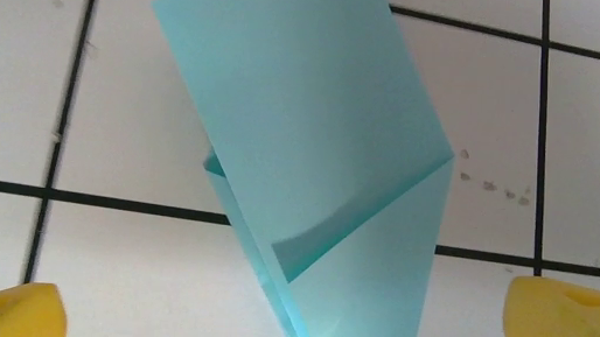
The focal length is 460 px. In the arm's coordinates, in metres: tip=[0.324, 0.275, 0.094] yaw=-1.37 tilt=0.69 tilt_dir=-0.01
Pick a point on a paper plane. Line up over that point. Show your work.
Paper plane: pixel (330, 238)
Going straight down, the gripper lands at: (245, 273)
Offset right in the image ≈ 0.030 m
Offset up in the image ≈ 0.012 m
Image right, in the arm's axes = (cos(yaw), sin(yaw)) = (cos(-1.37), sin(-1.37)) = (0.199, -0.980)
Image up, in the arm's axes = (-sin(yaw), cos(yaw)) = (0.980, 0.199)
Move = offset right * image right + offset up * image up = 0.030 * (0.199, -0.980) + 0.012 * (0.980, 0.199) = (0.018, -0.027) m
New position = tip + move = (0.324, 0.275) + (0.018, -0.027) = (0.342, 0.248) m
Length of the move = sqrt(0.018^2 + (-0.027)^2) = 0.032 m
Lined up before moving (within 0.02 m)? 0.032 >= 0.02, so no
